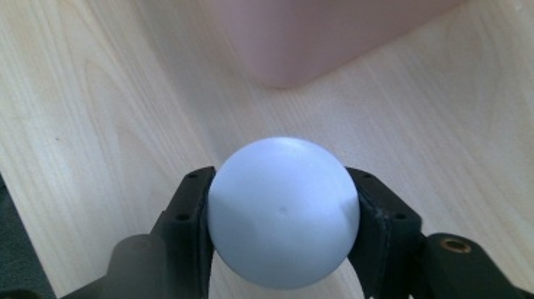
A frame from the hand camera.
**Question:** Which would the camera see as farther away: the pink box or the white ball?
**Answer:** the pink box

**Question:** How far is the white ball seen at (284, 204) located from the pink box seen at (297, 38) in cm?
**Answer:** 11.4 cm

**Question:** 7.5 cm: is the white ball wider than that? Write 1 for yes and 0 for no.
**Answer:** 0

